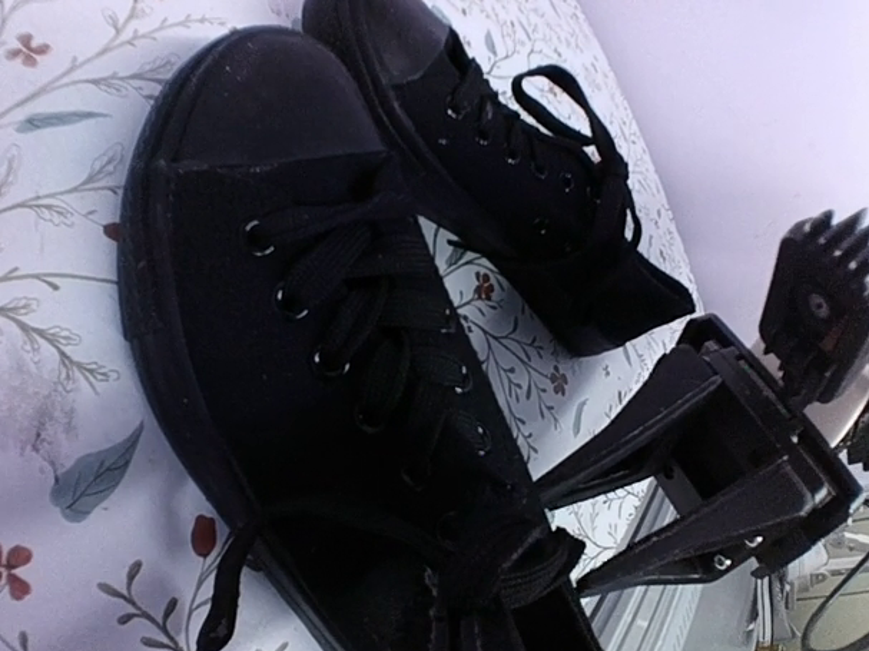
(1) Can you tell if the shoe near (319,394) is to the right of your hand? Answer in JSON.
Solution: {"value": false}
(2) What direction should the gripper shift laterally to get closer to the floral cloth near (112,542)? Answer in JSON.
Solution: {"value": "left"}
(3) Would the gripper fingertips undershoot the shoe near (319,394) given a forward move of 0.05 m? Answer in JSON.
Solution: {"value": false}
